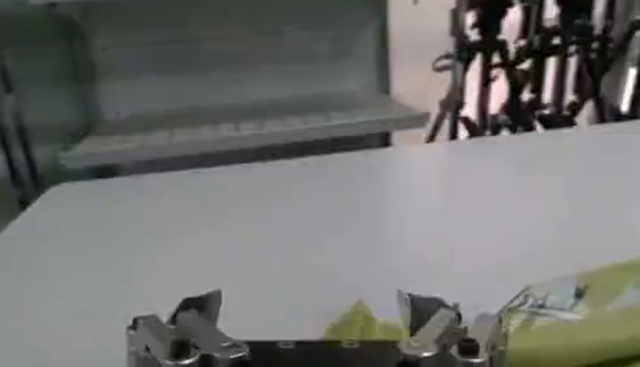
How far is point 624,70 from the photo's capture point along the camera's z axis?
1.626 metres

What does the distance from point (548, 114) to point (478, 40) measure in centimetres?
31.8

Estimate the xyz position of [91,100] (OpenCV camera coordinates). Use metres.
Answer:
(-0.680, -0.246, 1.249)

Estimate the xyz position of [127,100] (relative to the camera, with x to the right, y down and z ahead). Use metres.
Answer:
(-0.588, -0.252, 1.290)

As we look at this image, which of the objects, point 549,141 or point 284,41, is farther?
point 284,41

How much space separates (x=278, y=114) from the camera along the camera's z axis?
121.3 centimetres

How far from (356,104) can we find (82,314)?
3.397 ft

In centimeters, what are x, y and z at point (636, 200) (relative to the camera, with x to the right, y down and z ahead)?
(31.0, 1.7, 45.3)

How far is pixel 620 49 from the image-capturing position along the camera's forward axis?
4.791 ft

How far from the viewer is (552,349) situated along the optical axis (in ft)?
0.795

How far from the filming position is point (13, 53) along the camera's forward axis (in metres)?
0.835

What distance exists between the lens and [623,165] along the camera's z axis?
1.782 feet

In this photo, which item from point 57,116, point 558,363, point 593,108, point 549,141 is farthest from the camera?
point 593,108

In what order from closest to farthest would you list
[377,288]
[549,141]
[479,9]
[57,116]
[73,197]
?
[377,288], [73,197], [549,141], [57,116], [479,9]

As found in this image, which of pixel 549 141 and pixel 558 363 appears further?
pixel 549 141

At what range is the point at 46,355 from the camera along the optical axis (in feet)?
0.871

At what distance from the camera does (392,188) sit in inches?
20.26

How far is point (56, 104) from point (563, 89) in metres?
1.406

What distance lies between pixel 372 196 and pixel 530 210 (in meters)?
0.156

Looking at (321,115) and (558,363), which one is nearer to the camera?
(558,363)

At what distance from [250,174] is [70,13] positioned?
939 millimetres

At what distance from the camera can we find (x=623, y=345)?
0.249m

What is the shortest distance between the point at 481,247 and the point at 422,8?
4.025 ft
